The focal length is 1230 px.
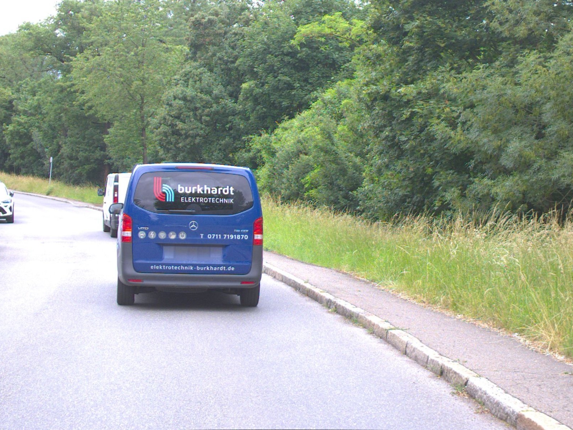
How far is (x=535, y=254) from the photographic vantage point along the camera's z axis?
14037 millimetres

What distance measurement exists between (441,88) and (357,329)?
12529 millimetres

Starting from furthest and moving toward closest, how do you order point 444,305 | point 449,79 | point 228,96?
point 228,96, point 449,79, point 444,305

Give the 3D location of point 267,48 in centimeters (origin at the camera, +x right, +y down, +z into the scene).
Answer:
(-91, -792, 5884)

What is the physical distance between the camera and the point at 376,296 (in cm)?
1801

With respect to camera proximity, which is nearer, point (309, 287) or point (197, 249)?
point (197, 249)

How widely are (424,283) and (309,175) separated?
2467 centimetres

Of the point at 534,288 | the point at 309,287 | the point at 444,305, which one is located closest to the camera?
the point at 534,288

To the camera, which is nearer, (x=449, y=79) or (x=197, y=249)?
(x=197, y=249)

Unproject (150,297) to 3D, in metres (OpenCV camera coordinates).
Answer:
(-1.72, 1.03, 15.51)

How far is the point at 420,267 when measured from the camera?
705 inches

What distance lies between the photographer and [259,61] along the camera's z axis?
195 feet

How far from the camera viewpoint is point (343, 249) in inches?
1131

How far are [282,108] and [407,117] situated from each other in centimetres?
3146

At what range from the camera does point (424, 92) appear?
26.2 meters

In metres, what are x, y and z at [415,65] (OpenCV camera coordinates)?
(2.99, -3.45, 28.56)

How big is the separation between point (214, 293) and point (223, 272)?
27 centimetres

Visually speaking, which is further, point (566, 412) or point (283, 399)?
point (283, 399)

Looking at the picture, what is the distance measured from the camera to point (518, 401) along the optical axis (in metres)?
8.60

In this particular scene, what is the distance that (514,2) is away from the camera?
26.5 metres

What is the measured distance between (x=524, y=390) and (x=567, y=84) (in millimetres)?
13984

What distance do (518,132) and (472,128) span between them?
1.06 m

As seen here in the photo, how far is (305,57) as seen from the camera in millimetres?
58545
